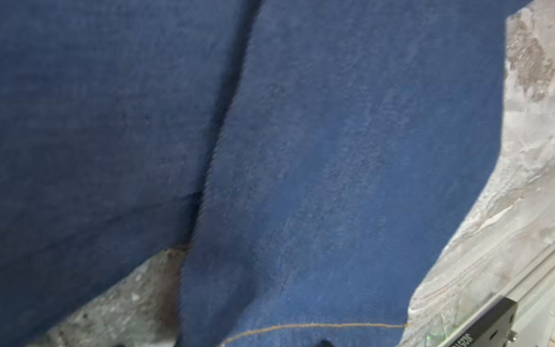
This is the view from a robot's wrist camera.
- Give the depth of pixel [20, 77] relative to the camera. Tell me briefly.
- The z-distance from the camera to pixel [20, 77] is 5.3 cm.
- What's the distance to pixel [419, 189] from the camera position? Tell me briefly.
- Seen from the camera, pixel [419, 189] lies at a depth of 15.3 cm.
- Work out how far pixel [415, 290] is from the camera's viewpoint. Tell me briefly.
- The range from the camera to pixel [415, 290] is 21.0 cm.
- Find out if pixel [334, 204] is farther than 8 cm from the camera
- yep
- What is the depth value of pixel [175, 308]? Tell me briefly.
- In this image, the depth of pixel [175, 308] is roughly 9.6 cm.
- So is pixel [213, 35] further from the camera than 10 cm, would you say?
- nope
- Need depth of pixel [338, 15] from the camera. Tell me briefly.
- Along the camera's viewing axis, pixel [338, 15] is 9.1 cm out.
